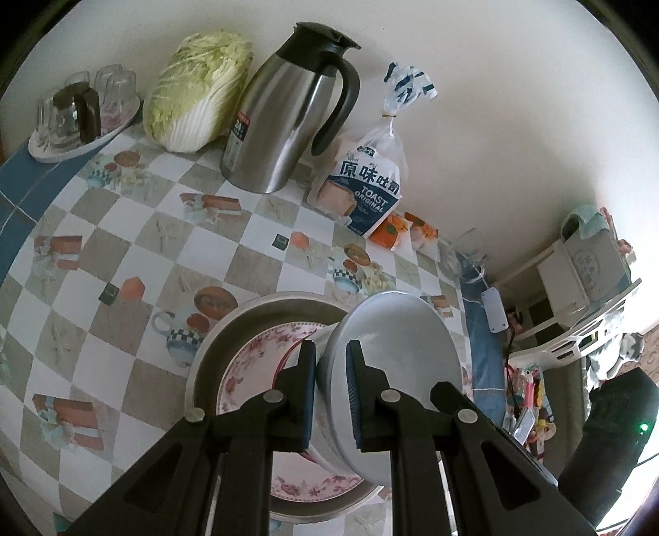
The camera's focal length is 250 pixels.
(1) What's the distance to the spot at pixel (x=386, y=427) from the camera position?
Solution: ~3 in.
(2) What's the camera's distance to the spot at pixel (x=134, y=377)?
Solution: ~7 in.
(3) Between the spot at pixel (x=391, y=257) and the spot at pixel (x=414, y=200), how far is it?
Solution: ~7 in.
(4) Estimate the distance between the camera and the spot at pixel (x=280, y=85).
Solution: ~10 in.
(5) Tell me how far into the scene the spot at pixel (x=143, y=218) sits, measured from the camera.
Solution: ~10 in.
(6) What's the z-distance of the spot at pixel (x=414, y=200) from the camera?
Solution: ~21 in.
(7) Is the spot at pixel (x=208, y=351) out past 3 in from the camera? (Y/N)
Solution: Y.
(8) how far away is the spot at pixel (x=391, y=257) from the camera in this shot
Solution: ~18 in.
